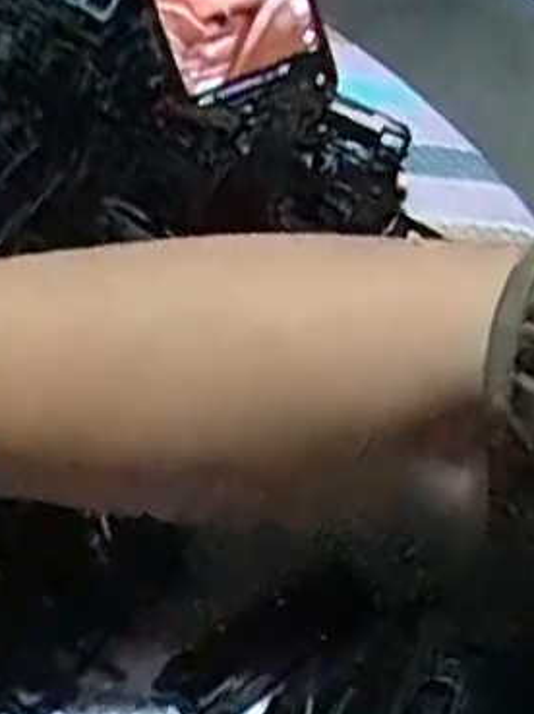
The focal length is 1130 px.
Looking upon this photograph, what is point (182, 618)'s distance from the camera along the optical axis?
0.33 meters

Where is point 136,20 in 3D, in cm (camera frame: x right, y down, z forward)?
(-5.3, -13.7, 51.0)

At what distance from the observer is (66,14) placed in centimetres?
48.8

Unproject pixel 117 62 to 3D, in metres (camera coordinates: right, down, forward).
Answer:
(-0.058, -0.114, 0.482)

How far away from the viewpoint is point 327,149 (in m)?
0.47

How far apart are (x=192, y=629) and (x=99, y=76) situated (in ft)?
0.78

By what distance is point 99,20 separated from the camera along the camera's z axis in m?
0.49

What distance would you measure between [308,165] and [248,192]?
2.9cm

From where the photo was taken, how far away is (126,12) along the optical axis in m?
0.51

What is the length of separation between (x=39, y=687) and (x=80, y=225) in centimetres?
17.3

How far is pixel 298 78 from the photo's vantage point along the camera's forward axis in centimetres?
54.6

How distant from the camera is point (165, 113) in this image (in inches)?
18.95

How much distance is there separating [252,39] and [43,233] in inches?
6.35

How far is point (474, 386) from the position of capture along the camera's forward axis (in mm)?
260

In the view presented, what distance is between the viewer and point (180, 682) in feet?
1.08

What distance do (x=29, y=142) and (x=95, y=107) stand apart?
31 mm

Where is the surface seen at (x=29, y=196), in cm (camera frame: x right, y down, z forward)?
(-8.5, -5.6, 44.0)
